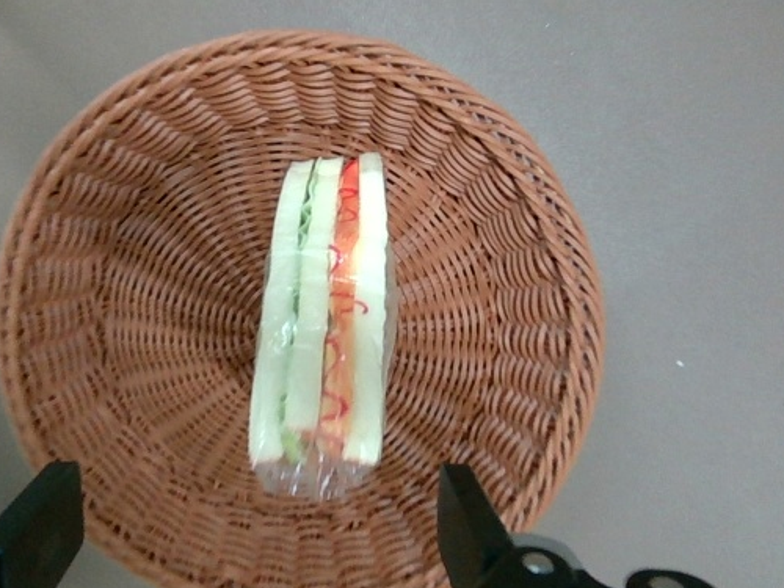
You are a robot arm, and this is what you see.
The off-center distance of the basket at pixel x=119, y=272 from the gripper centerline is nine centimetres left.
The off-center distance of the sandwich at pixel x=325, y=326 from the gripper centerline is two centimetres right.
The remaining forward travel before the fingers are even with the basket at pixel x=119, y=272 is eighteen centimetres.
In the gripper's forward direction, the gap from the tips to the sandwich at pixel x=325, y=326 measures eight centimetres.
From the hand camera's perspective, the basket at pixel x=119, y=272 is offset from the gripper centerline by three centimetres up.
